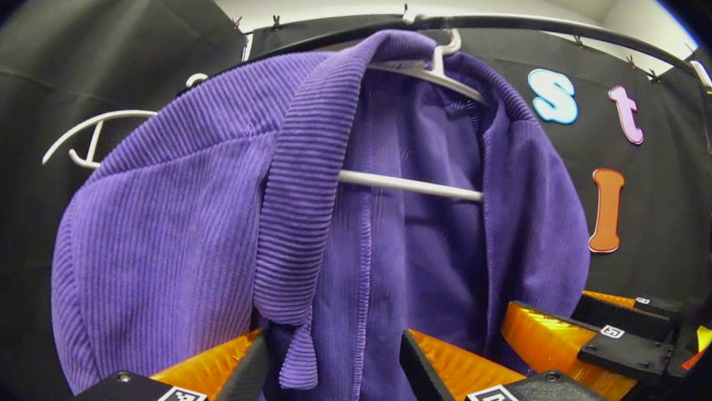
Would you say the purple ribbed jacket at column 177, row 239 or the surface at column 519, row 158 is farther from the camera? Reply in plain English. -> Looks like the surface at column 519, row 158.
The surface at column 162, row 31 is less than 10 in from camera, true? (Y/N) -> N
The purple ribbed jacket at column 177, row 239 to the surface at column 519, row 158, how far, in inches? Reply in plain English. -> That's roughly 8.5 in.
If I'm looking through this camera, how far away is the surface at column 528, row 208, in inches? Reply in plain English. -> It's 6.6 in away.
